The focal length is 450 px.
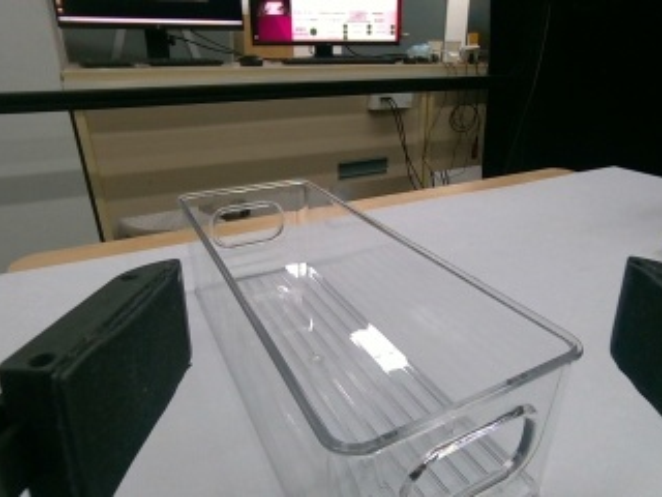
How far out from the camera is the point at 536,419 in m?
0.15

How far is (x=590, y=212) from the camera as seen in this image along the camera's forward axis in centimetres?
49.8

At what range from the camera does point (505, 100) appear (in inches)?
58.73

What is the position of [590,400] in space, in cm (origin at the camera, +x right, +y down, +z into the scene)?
(13.6, 8.0, 22.8)

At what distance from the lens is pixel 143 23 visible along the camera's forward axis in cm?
158.3

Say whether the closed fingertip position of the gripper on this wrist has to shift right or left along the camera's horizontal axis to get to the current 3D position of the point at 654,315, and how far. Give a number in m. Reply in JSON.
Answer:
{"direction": "right", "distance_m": 0.048}

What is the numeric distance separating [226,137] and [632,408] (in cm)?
140.6

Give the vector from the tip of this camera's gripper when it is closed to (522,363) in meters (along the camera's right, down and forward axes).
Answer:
(0.062, 0.039, 0.064)

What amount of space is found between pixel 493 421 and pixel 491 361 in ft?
0.19

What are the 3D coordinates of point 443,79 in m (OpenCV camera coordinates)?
(0.339, -0.506, 1.329)

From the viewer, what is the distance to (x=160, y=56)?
5.676 feet

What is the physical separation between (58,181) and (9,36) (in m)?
0.36

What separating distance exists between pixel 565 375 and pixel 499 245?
0.920ft

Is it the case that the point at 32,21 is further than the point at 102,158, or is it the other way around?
the point at 102,158

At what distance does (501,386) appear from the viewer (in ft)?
0.45

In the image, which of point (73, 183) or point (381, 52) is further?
point (381, 52)

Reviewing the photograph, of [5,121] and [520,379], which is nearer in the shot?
[520,379]

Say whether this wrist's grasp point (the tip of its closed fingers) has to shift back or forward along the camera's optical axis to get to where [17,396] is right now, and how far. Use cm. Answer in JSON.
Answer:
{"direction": "back", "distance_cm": 5.6}

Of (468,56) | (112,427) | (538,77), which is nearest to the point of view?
(112,427)

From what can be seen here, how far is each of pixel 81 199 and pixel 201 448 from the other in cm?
130.1

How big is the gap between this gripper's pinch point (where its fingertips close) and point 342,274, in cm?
20.8

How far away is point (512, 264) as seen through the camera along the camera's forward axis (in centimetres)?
38.0

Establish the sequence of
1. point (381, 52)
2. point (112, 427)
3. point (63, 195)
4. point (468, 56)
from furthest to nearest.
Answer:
point (381, 52), point (468, 56), point (63, 195), point (112, 427)

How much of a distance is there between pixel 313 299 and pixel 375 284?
6.7cm

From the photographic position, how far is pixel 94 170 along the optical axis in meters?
1.33

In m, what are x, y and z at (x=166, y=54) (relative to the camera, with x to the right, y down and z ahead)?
(-0.629, -0.743, 1.743)

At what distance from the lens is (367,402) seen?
23.2 cm
